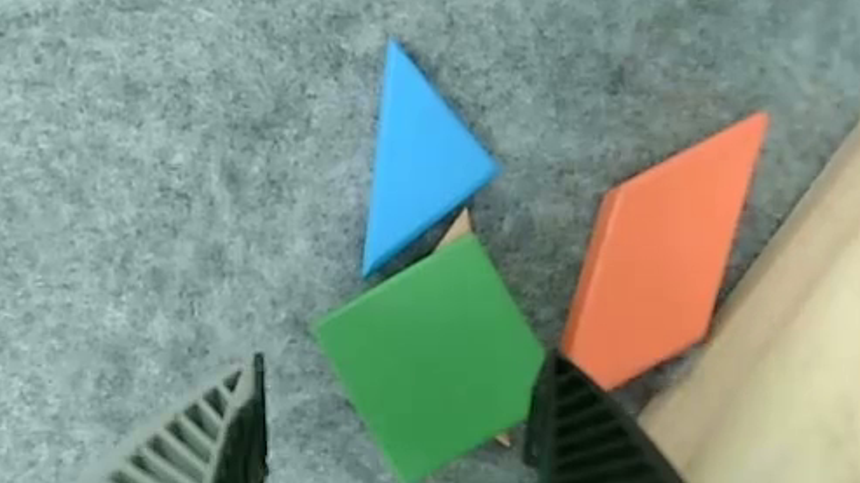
**Imagine looking back at the camera from the far side of the scene. Would the green square at (x=435, y=353) be on your right or left compared to the orange parallelogram at (x=662, y=265)?**
right

**To drag the light blue triangle at (x=417, y=176) away from the orange parallelogram at (x=662, y=265), should I pull it leftward in the picture?**
yes

**Would a line sliding down from the top of the photo reach the orange parallelogram at (x=662, y=265) before the green square at (x=435, y=353)?**
yes

